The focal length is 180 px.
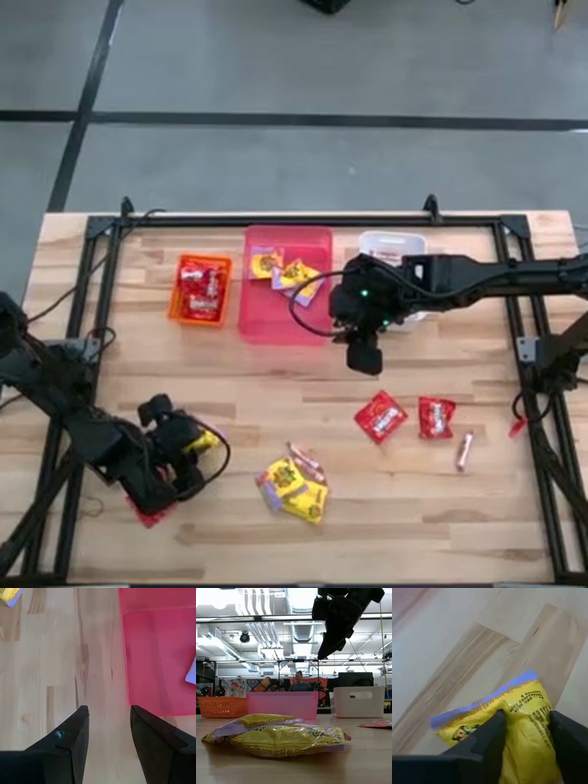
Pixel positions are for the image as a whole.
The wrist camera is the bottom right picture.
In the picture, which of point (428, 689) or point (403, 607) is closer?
point (428, 689)

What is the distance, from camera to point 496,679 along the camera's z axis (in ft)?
0.372

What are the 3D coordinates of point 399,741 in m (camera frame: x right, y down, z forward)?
(-0.051, 0.032, 0.107)

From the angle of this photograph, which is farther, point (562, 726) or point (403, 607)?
point (403, 607)

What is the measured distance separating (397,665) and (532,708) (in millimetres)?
93

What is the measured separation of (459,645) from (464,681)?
0.027 meters

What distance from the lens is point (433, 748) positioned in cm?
10.4

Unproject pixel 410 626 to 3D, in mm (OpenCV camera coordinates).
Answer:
(-56, -42, 133)

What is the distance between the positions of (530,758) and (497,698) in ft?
0.124

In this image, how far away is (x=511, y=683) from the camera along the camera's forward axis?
0.365 ft

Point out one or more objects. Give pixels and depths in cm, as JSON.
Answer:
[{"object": "yellow plastic candy packet", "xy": [518, 726], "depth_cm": 9.3}]

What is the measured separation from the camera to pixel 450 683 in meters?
0.116

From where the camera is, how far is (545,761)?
86 mm

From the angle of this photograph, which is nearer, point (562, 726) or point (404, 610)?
point (562, 726)

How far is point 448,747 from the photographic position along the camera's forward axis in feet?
0.338

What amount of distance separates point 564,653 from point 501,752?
0.249ft

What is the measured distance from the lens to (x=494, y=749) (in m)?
0.072

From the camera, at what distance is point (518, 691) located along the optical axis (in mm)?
101
